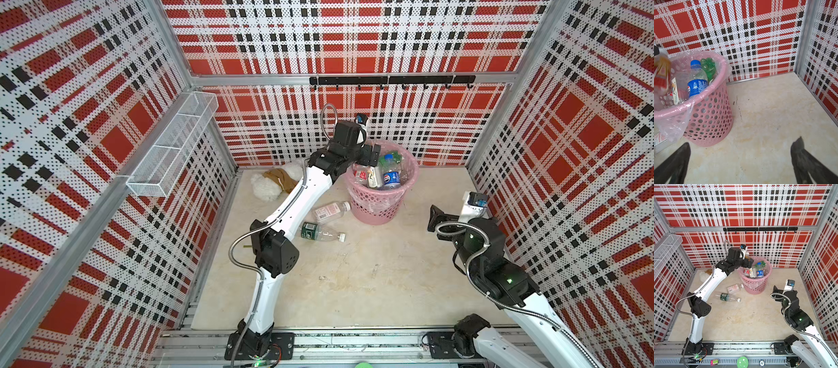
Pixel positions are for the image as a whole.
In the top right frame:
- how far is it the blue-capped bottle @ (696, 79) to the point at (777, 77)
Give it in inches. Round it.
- ~19 inches
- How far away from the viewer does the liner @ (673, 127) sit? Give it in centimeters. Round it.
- ~21 centimeters
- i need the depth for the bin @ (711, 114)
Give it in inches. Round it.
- ~11 inches
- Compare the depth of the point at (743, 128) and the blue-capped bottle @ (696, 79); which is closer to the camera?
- The blue-capped bottle @ (696, 79)
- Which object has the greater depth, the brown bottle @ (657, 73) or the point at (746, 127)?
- The point at (746, 127)
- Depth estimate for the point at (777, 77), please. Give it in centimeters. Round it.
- ~64 centimeters
